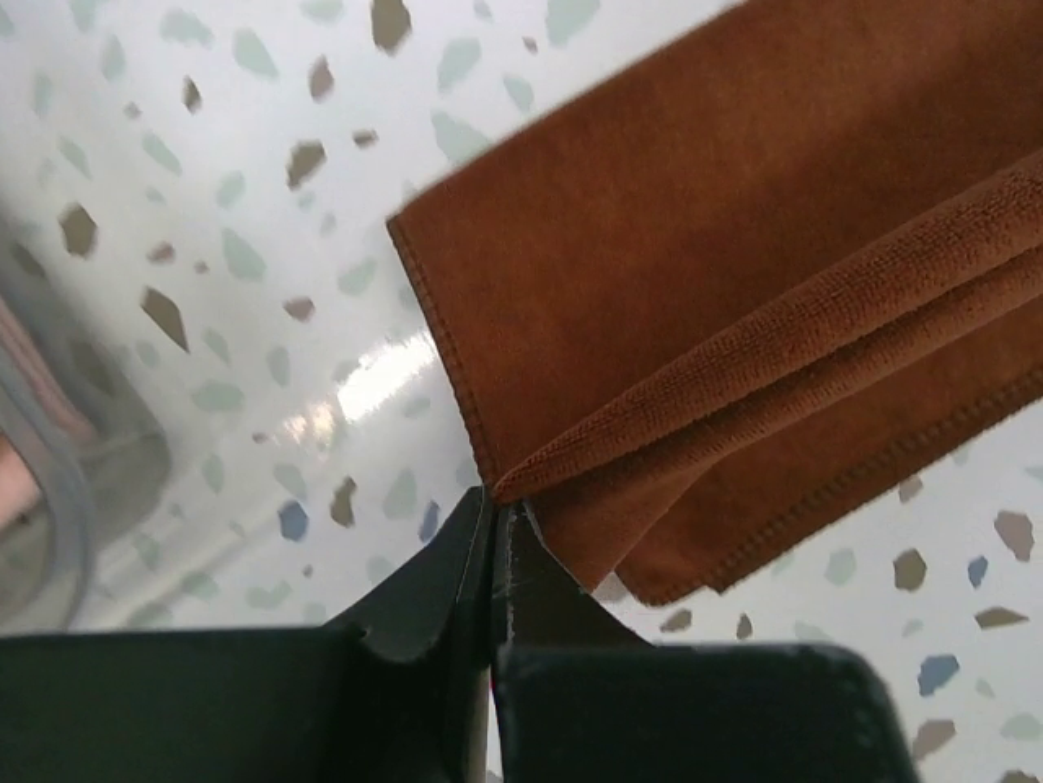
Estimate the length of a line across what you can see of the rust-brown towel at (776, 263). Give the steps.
Real size ≈ 16.5 cm
Endpoints: (652, 56), (903, 475)
Size in the image = sqrt((903 - 652)^2 + (475 - 56)^2) = 488 px
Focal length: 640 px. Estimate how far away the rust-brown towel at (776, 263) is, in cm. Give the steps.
Distance = focal length * real size / size in the image = 640 * 16.5 / 488 = 21.6 cm
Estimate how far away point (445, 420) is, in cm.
23.7
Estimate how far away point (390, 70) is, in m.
0.22
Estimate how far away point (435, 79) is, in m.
0.22
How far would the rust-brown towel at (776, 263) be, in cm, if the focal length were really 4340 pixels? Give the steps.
Distance = focal length * real size / size in the image = 4340 * 16.5 / 488 = 146.7 cm
